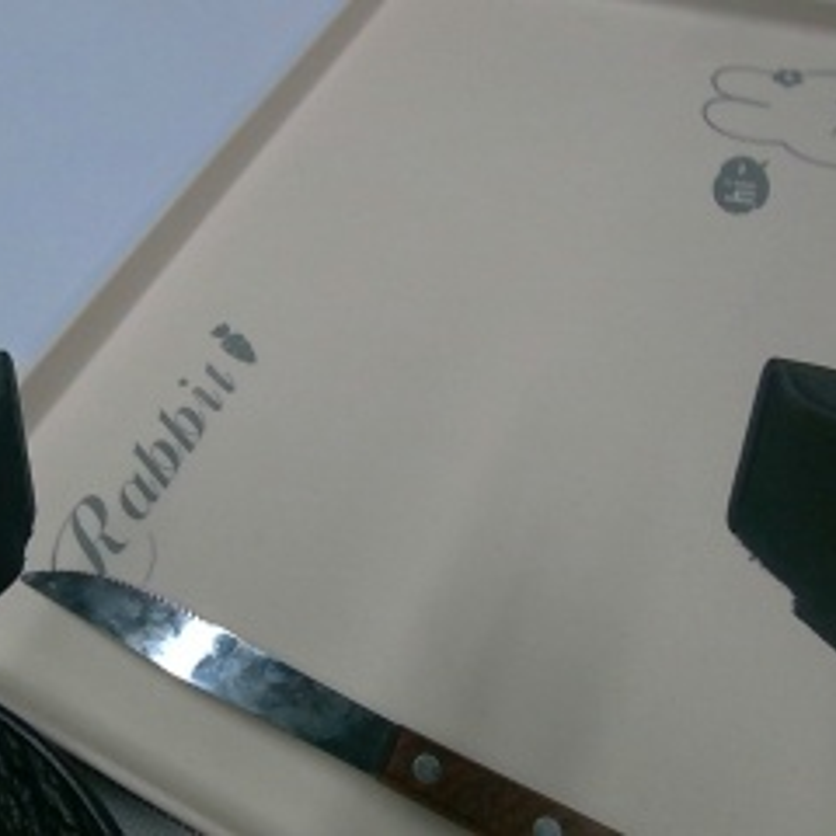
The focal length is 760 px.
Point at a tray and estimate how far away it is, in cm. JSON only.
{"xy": [552, 217], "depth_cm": 27.4}
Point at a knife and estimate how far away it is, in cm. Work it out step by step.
Location: (165, 635)
Edges: (303, 739), (330, 686)
Apparent size = sqrt((330 - 303)^2 + (739 - 686)^2) = 59 px
True size ≈ 1.4 cm
Distance from the camera = focal length * true size / apparent size = 760 * 1.4 / 59 = 18.0 cm
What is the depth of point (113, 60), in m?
0.36
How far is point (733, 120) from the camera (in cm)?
29.9
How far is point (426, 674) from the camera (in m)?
0.19
